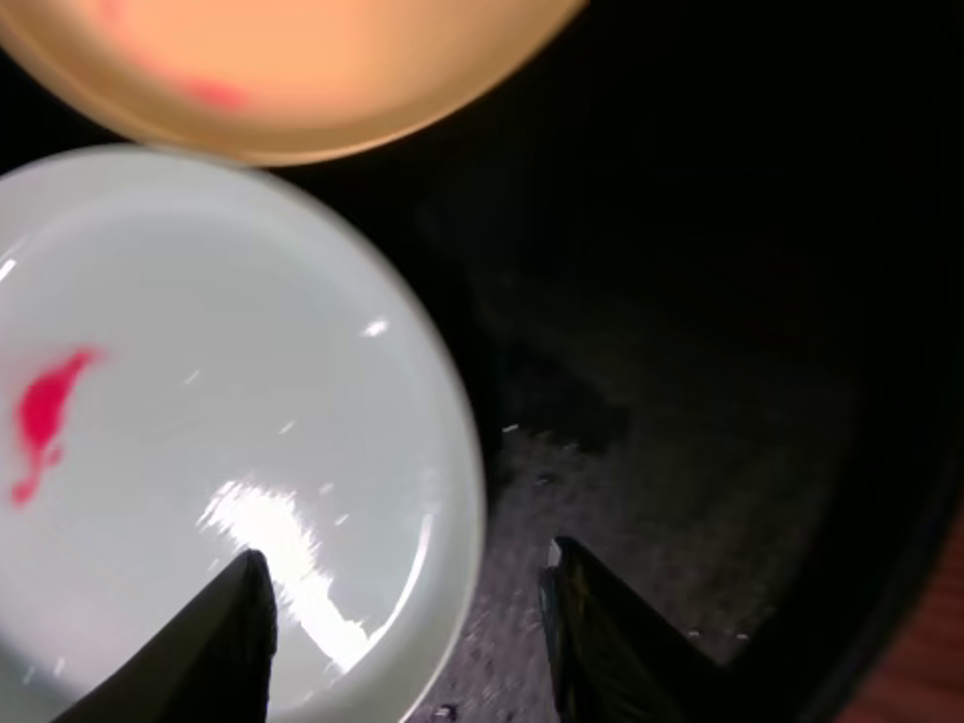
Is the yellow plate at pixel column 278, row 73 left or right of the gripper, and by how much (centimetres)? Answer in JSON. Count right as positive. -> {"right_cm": -3.0}
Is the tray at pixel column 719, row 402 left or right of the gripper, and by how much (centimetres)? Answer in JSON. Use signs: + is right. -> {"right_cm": 8.4}
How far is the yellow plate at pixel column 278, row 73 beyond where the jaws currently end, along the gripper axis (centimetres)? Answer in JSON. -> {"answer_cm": 11.1}
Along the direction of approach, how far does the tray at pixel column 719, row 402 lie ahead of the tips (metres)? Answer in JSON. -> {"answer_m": 0.076}
